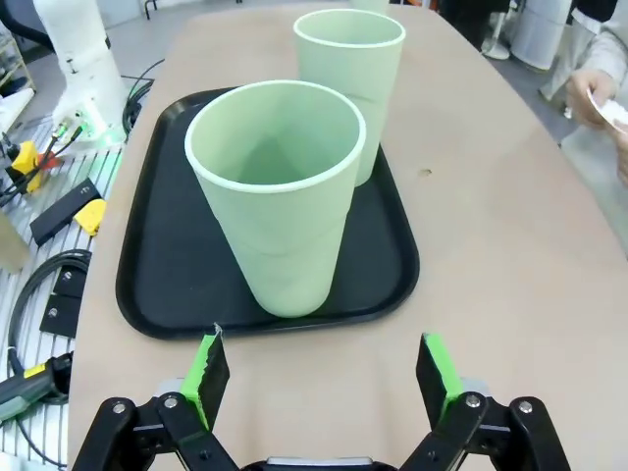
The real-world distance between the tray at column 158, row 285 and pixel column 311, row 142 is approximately 18.3 centimetres.
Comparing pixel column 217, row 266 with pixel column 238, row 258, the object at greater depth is pixel column 217, row 266.
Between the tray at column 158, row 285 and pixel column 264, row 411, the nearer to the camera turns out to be pixel column 264, row 411.
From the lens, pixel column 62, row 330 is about 39.7 centimetres away.
